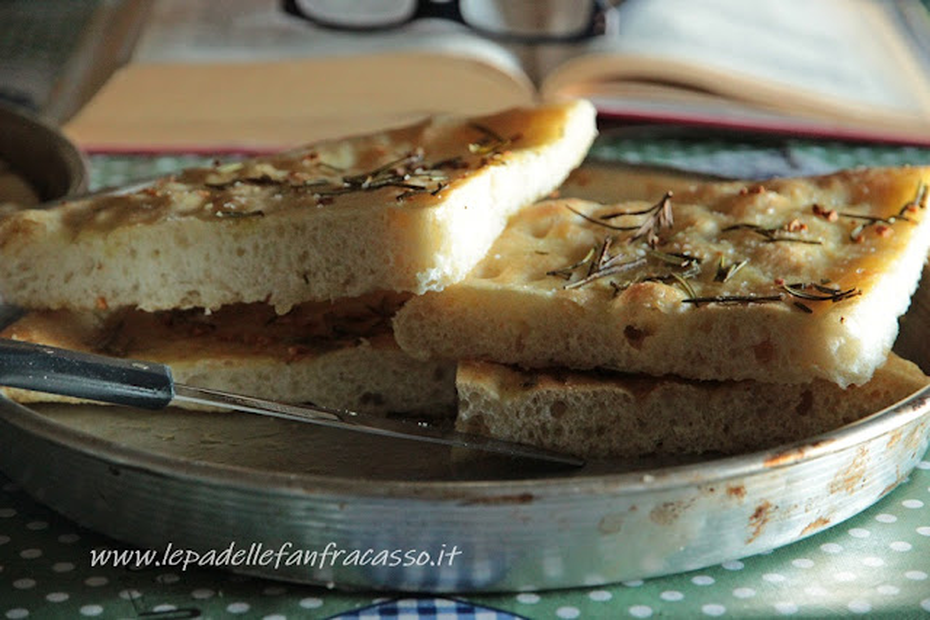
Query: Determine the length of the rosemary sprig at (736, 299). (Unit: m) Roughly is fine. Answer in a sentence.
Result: The overall length of the rosemary sprig at (736, 299) works out to 0.02 m.
